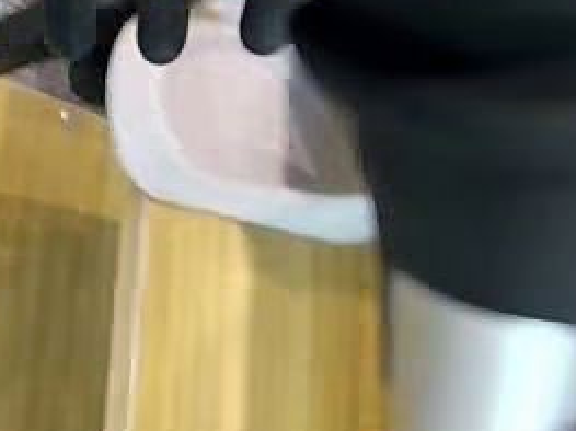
What's the z-distance of the point at <399, 228> from the camera? Reply in plain English.
The point at <399, 228> has a depth from the camera of 3.0 in.

Which is further off, the point at <42, 383> or the point at <364, 7>? Reply in plain English.
Between the point at <42, 383> and the point at <364, 7>, the greater distance from the camera belongs to the point at <42, 383>.

I'm wondering how far the point at <436, 160> is from the point at <399, 228>. Reply in plain English.
Going straight from the point at <399, 228> to the point at <436, 160> covers 0.5 in.

So how far away from us is the point at <399, 29> in this picture? Reply in plain English.
From the lens, the point at <399, 29> is about 2.7 in away.

Need depth of the point at <395, 84> from the camera. Reply in plain English.
The point at <395, 84> is at a depth of 2.7 in.

What's the range from the camera to the point at <436, 160>? Reply in plain English.
From where the picture was taken, the point at <436, 160> is about 2.7 in away.

